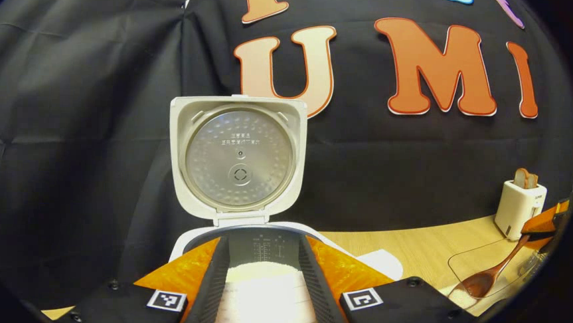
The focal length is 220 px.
Quick one: depth of the spot at 337,165, in inches? Roughly is fine. Leave out the unit. 22
how far is it the spot at 337,165 to the spot at 281,257
Use inches. Roughly is fine. Leave out the unit. 12
depth from camera for the spot at 123,178
Use inches. Roughly is fine. Leave out the unit. 20
What distance separates the spot at 364,87 from the camera, in inches? Roughly is fine. Leave out the unit. 19
distance from camera to the spot at 168,141, in inches? Roughly is fine. Leave out the unit. 25
